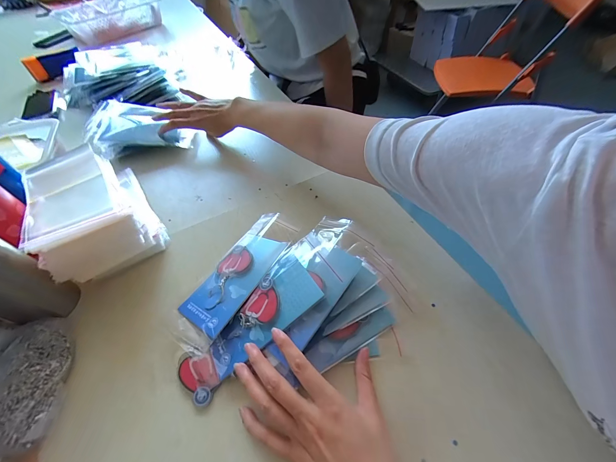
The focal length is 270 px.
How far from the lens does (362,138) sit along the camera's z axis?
0.32 meters

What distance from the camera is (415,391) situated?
26.7cm

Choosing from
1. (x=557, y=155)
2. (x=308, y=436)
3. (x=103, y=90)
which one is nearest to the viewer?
(x=557, y=155)

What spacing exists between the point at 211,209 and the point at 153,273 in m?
0.13

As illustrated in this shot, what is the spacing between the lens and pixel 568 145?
0.17m

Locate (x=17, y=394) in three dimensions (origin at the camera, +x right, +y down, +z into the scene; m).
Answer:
(-0.283, 0.159, 0.262)

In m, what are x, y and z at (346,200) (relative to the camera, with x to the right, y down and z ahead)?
(0.062, -0.049, 0.432)

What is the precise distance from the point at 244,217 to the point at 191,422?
257 millimetres

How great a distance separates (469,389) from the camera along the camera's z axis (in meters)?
0.26

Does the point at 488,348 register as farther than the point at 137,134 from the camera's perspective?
No

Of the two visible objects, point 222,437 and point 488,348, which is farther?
point 488,348

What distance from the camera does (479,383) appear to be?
10.37 inches

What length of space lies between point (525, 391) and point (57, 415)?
0.45 meters

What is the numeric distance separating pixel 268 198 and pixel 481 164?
303 mm

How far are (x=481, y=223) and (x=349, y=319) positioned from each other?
15.9cm

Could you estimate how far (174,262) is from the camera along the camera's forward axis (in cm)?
37.4

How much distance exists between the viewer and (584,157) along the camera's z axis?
6.54 inches

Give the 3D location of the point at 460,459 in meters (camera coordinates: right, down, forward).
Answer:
(0.132, 0.198, 0.234)

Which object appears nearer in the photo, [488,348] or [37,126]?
[488,348]

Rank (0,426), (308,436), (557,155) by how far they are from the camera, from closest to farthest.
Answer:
(557,155) → (308,436) → (0,426)

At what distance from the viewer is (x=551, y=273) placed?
7.40 inches

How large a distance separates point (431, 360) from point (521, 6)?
208.3 centimetres

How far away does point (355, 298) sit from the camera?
1.000 ft
